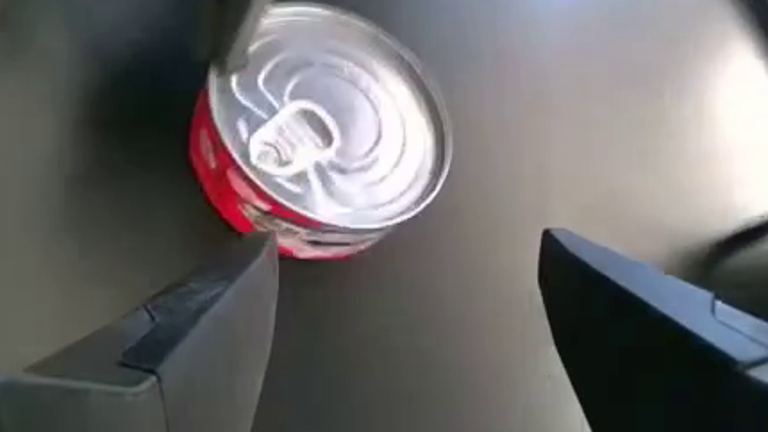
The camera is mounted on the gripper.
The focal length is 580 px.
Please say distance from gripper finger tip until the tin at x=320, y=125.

3 inches

